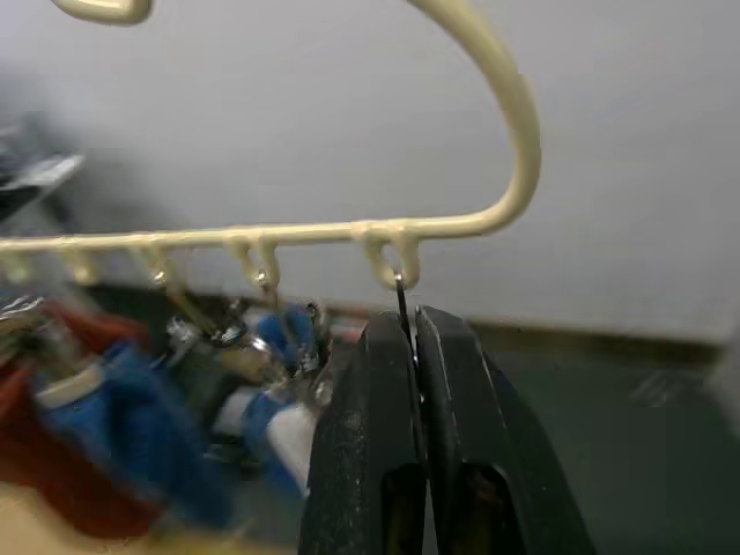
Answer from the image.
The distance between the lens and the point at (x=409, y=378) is 7.1cm.
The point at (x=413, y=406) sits 6.7cm from the camera.
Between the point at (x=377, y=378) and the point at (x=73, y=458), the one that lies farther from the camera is the point at (x=73, y=458).
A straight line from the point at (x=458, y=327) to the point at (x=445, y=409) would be 2.1cm long.
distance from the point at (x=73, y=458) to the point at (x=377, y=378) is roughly 27.9cm
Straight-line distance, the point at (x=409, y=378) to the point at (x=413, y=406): 0.6cm.
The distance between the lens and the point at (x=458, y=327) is 8.5cm.
